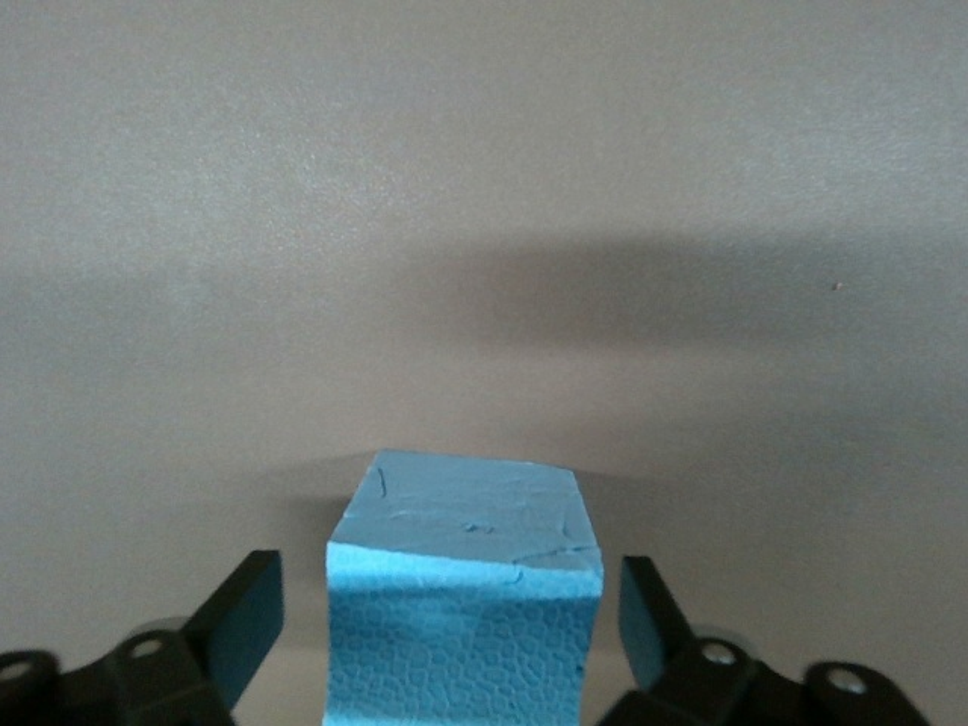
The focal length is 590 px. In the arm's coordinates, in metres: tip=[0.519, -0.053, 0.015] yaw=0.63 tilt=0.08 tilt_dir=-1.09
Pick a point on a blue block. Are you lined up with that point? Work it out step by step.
Blue block: pixel (456, 604)
Spot straight below the gripper: (451, 591)
Gap right in the picture ~ 0.005 m
Gap up in the picture ~ 0.024 m (measured in the arm's xy plane; from this camera angle, the point appears below the landing spot)
Picture right, in the arm's axes = (cos(yaw), sin(yaw)) = (cos(0.63), sin(0.63)) = (0.808, 0.589)
Picture up, in the arm's axes = (-sin(yaw), cos(yaw)) = (-0.589, 0.808)
Move = gap right * picture right + gap up * picture up = 0.005 * (0.808, 0.589) + 0.024 * (-0.589, 0.808) = (-0.010, 0.022) m
Goal = tip + move = (0.519, -0.053) + (-0.010, 0.022) = (0.509, -0.031) m
Distance to move = sqrt((-0.010)**2 + 0.022**2) = 0.024 m
Lined up (within 0.02 m)? 0.024 >= 0.02, so no
